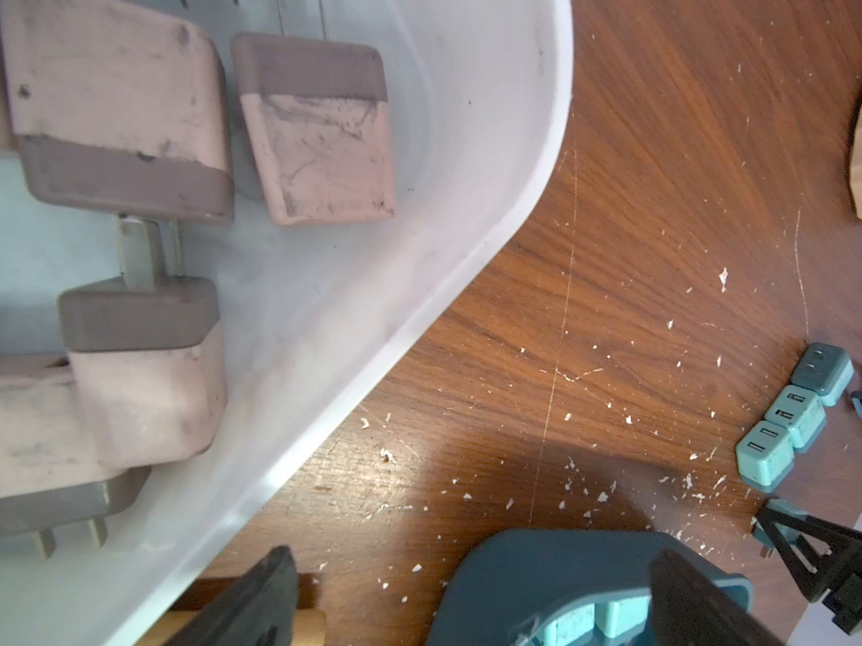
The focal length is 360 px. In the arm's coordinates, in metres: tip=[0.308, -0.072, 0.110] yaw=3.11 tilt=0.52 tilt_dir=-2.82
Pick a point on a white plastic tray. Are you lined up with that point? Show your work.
White plastic tray: pixel (334, 297)
Where the gripper would land: (379, 403)
Gap right in the picture ≈ -0.017 m
Gap up in the picture ≈ 0.051 m
Picture right, in the arm's axes = (cos(yaw), sin(yaw)) = (cos(3.11), sin(3.11)) = (-1.000, 0.032)
Picture up, in the arm's axes = (-sin(yaw), cos(yaw)) = (-0.032, -1.000)
Move = gap right × picture right + gap up × picture up = -0.017 × (-1.000, 0.032) + 0.051 × (-0.032, -1.000) = (0.015, -0.052) m
Goal = tip + move = (0.308, -0.072) + (0.015, -0.052) = (0.323, -0.124) m
Distance to move = √(0.015² + (-0.052)²) = 0.054 m
Lined up (within 0.02 m)? 0.054 ≥ 0.02, so no
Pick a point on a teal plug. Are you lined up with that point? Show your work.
Teal plug: pixel (797, 411)
Where the gripper would land: (379, 403)
Gap right in the picture ≈ 0.349 m
Gap up in the picture ≈ -0.072 m
Picture right, in the arm's axes = (cos(yaw), sin(yaw)) = (cos(3.11), sin(3.11)) = (-1.000, 0.032)
Picture up, in the arm's axes = (-sin(yaw), cos(yaw)) = (-0.032, -1.000)
Move = gap right × picture right + gap up × picture up = 0.349 × (-1.000, 0.032) + (-0.072) × (-0.032, -1.000) = (-0.347, 0.083) m
Goal = tip + move = (0.308, -0.072) + (-0.347, 0.083) = (-0.039, 0.011) m
Distance to move = √((-0.347)² + 0.083²) = 0.357 m
Lined up (within 0.02 m)? 0.357 ≥ 0.02, so no
